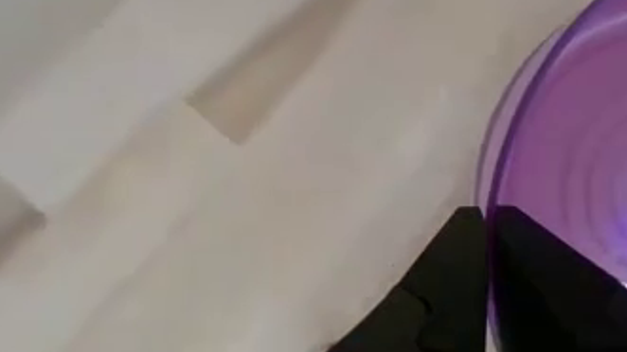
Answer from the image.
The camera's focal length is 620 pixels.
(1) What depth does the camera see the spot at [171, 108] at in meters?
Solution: 0.274 metres
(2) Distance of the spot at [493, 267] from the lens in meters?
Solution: 0.086 metres
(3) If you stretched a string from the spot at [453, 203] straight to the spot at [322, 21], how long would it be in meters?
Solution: 0.098 metres
